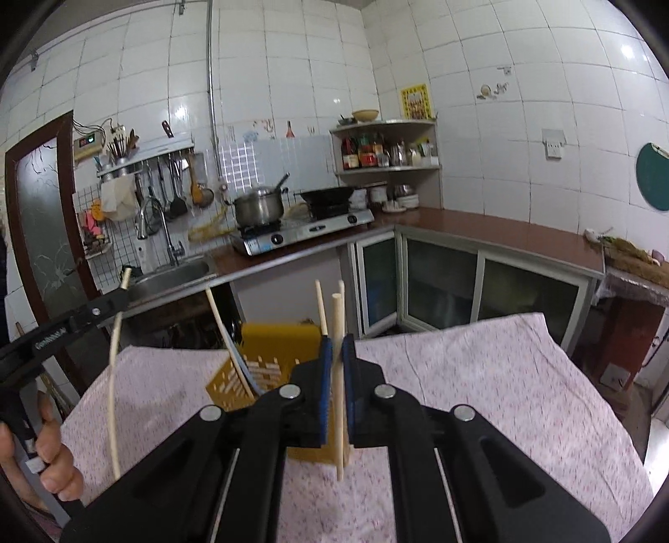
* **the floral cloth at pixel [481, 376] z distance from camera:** 35.5 cm
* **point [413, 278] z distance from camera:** 146.8 cm
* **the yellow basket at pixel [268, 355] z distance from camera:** 30.6 cm
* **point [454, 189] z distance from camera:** 158.3 cm
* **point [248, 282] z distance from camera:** 105.7 cm
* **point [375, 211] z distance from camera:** 180.2 cm
